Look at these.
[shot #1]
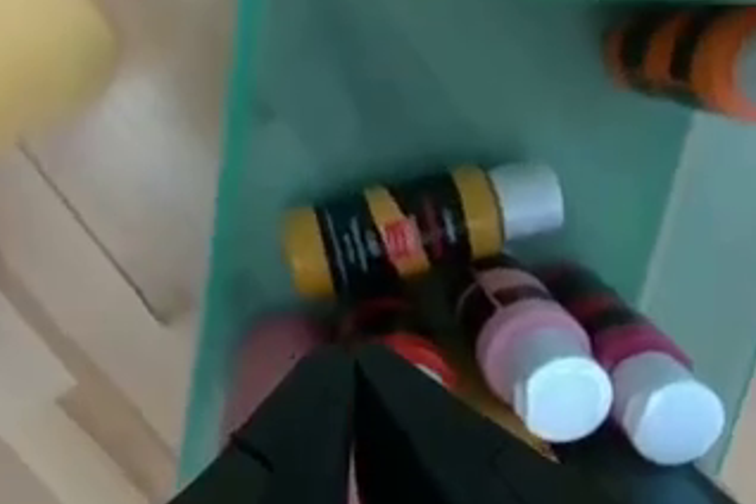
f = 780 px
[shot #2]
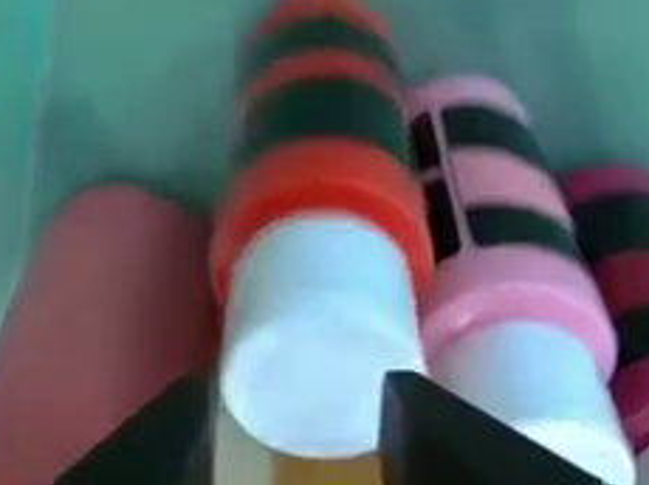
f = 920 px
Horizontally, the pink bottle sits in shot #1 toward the right.
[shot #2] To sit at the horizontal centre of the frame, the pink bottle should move left.
